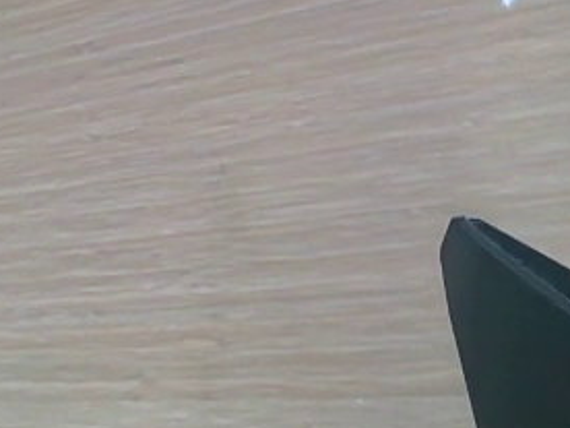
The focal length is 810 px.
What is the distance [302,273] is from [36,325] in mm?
182

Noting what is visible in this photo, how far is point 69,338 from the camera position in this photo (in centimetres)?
50.3

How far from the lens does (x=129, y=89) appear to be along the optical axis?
56.3 cm

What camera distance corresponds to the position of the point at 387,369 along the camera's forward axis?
422mm

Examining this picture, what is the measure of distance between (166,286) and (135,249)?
37 millimetres

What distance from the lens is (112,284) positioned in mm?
505

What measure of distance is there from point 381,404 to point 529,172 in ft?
0.464

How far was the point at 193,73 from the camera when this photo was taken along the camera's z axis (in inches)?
21.53

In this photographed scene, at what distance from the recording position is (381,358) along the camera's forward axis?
1.393 feet

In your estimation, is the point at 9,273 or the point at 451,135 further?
the point at 9,273

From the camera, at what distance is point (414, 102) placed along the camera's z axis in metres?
0.473

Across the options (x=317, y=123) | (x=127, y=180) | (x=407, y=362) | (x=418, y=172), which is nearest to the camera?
(x=407, y=362)

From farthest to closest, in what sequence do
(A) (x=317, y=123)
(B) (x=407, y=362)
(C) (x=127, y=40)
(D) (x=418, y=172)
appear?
(C) (x=127, y=40) > (A) (x=317, y=123) > (D) (x=418, y=172) > (B) (x=407, y=362)

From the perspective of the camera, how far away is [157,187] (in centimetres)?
52.1

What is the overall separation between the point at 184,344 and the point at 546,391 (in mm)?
376

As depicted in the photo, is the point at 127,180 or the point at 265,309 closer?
the point at 265,309

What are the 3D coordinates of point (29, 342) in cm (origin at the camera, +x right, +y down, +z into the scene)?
(-16.3, 8.1, 51.3)

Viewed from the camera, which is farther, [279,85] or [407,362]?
[279,85]

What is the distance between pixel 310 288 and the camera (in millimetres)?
454

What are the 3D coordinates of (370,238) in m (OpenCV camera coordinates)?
(0.046, 0.013, 0.452)

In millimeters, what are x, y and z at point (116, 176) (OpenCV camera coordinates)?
(-114, -25, 538)

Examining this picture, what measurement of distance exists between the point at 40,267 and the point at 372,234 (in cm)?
22.7

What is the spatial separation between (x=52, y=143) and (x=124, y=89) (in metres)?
0.066
